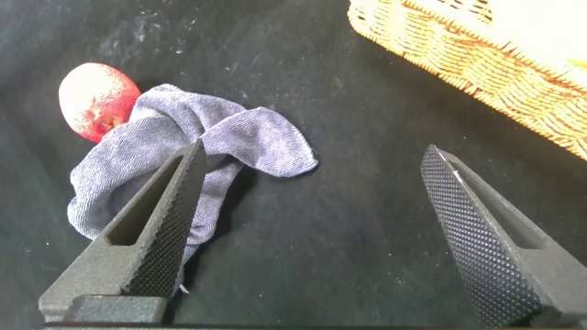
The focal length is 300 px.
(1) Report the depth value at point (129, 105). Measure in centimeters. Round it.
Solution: Its depth is about 28 centimeters.
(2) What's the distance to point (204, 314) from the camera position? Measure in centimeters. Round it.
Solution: That's 25 centimeters.
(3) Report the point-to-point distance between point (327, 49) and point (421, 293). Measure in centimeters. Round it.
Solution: About 21 centimeters apart.
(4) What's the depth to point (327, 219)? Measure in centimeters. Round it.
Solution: 24 centimeters.
